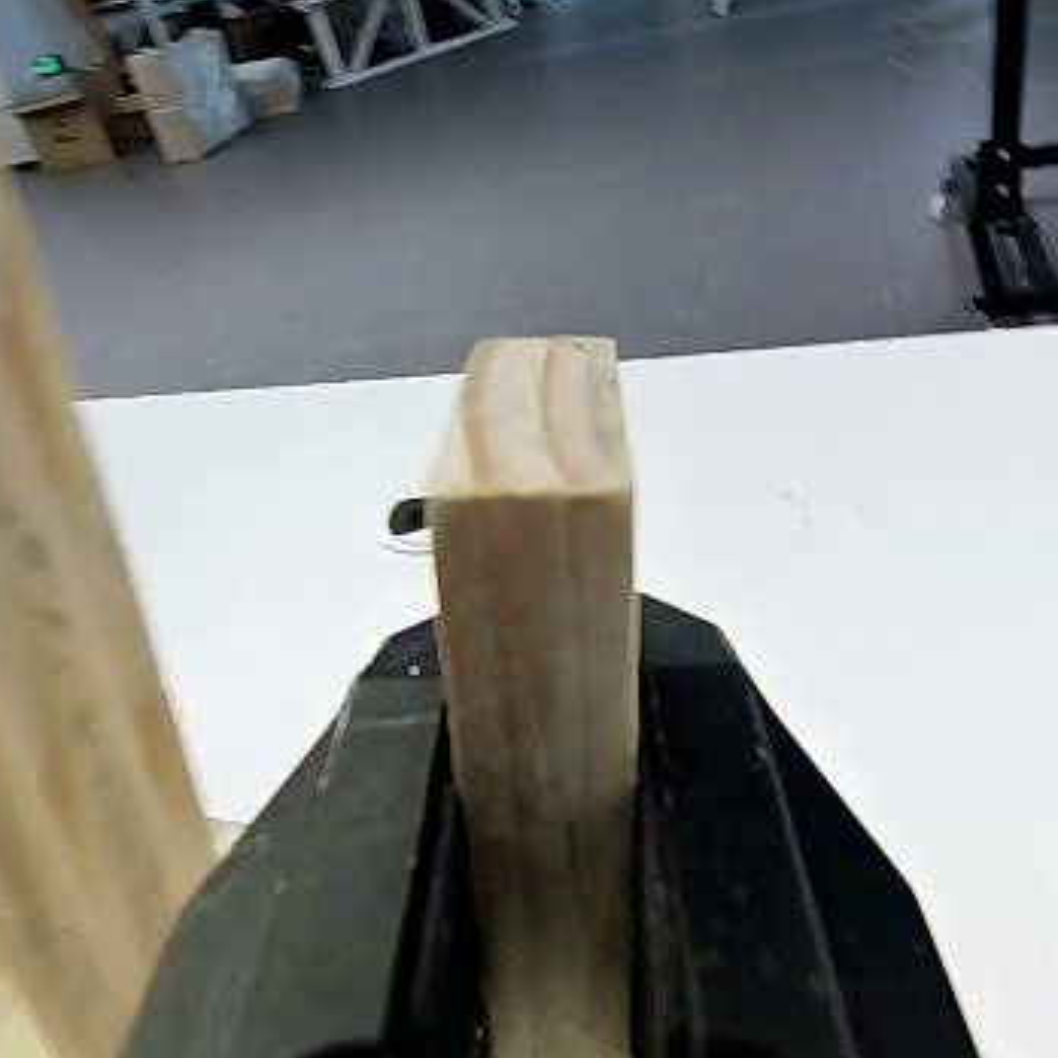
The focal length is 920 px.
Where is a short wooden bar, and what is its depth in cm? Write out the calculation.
Position in the image: (536, 709)
Edge pixels: (463, 803), (633, 794)
Span in pixels = √((633 − 463)² + (803 − 794)²) = 170 px
Physical span ≈ 1.2 cm
Depth = focal length × physical span / span in pixels = 920 × 1.2 / 170 = 6.5 cm
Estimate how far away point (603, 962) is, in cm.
7.3
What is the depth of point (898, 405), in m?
0.377
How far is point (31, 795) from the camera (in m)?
0.134
